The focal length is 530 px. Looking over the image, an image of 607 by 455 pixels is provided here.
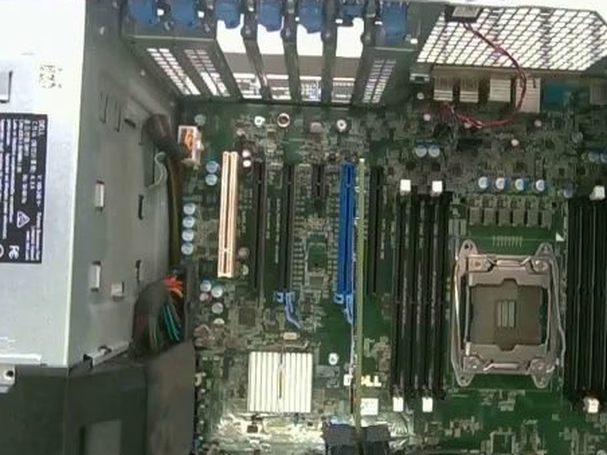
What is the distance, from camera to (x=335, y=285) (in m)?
0.37

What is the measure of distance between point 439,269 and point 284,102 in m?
0.16

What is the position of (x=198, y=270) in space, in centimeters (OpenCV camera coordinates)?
(-7.3, 3.0, 37.3)

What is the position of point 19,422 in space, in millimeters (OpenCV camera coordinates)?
(-120, 82, 225)

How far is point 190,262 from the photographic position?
1.217 ft

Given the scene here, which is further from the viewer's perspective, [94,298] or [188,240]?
[188,240]

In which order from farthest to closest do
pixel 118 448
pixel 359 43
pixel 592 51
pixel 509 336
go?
1. pixel 509 336
2. pixel 592 51
3. pixel 359 43
4. pixel 118 448

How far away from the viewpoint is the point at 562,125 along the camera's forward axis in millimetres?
377

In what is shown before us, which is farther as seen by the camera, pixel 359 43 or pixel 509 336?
pixel 509 336

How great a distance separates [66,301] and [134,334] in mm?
80

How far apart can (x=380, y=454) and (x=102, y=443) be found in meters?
0.17

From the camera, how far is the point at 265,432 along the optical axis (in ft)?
1.21

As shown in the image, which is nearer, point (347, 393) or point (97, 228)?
point (97, 228)

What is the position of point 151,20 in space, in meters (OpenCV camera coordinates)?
(-0.076, -0.104, 0.271)

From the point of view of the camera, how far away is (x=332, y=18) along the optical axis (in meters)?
0.27

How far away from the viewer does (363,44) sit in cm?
27.2

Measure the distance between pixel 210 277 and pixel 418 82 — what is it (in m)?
0.20

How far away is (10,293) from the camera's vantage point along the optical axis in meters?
0.23

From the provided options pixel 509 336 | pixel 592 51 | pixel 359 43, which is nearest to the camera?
pixel 359 43

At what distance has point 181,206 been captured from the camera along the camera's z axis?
379 millimetres

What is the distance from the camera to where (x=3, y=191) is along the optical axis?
23.2 cm

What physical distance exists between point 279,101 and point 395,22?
132mm

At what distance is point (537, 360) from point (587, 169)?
0.14 metres
